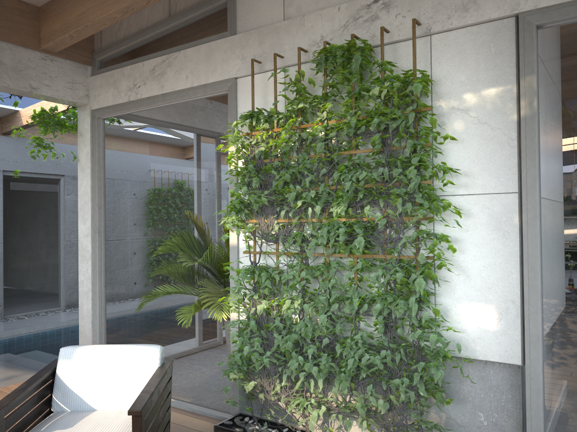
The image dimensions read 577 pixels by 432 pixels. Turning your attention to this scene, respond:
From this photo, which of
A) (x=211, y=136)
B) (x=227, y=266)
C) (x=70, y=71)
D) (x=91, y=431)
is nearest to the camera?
(x=91, y=431)

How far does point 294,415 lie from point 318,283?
901 millimetres

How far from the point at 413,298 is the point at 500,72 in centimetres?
136

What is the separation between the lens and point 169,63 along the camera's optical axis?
13.8 feet

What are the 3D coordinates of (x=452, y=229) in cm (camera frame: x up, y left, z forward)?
(-8, -96, 292)

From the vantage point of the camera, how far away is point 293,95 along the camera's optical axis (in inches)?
140

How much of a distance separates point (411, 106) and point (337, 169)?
596 mm

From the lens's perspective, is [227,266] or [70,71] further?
[70,71]

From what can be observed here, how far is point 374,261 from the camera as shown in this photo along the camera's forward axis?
3.04 meters

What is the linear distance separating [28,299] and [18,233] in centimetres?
117

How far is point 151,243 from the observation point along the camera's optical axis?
174 inches

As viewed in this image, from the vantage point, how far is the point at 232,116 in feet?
12.6

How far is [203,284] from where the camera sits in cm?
406

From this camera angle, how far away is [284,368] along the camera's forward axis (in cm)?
340

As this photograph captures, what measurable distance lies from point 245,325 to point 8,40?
3127 mm

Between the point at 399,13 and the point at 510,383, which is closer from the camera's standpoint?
the point at 510,383

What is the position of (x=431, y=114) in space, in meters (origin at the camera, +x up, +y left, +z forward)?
(0.59, -0.83, 2.88)

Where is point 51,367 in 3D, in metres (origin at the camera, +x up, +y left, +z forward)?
(-0.96, 1.50, 3.16)

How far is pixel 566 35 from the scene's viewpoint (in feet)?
8.57

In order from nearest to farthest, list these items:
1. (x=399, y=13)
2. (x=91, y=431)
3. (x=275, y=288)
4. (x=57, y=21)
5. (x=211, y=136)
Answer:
(x=91, y=431), (x=399, y=13), (x=275, y=288), (x=211, y=136), (x=57, y=21)

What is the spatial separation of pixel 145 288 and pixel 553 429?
3267mm

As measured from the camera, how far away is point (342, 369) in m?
3.11

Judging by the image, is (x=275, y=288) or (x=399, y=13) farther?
(x=275, y=288)
